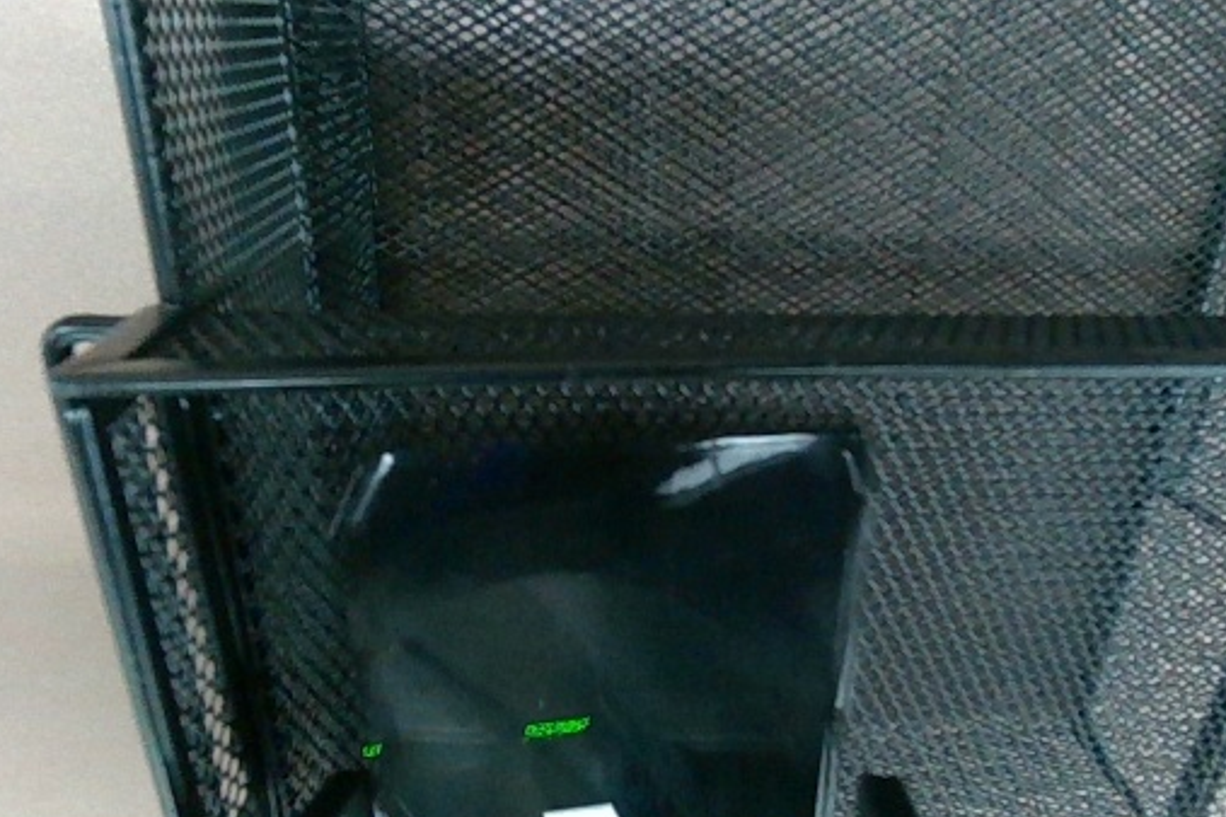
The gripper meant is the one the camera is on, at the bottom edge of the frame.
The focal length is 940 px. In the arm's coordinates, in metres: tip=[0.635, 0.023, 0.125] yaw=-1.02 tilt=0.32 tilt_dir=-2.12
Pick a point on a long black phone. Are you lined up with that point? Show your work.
Long black phone: pixel (593, 726)
Where the gripper would land: (624, 805)
Gap right in the picture: about -0.004 m
Gap up in the picture: about 0.020 m
Picture right, in the arm's axes = (cos(yaw), sin(yaw)) = (cos(-1.02), sin(-1.02)) = (0.523, -0.852)
Picture up, in the arm's axes = (-sin(yaw), cos(yaw)) = (0.852, 0.523)
Move = gap right * picture right + gap up * picture up = -0.004 * (0.523, -0.852) + 0.020 * (0.852, 0.523) = (0.015, 0.014) m
Target = tip + move = (0.635, 0.023) + (0.015, 0.014) = (0.650, 0.037) m
Distance to move = sqrt(0.015^2 + 0.014^2) = 0.021 m
Lined up (within 0.02 m)? 0.021 >= 0.02, so no
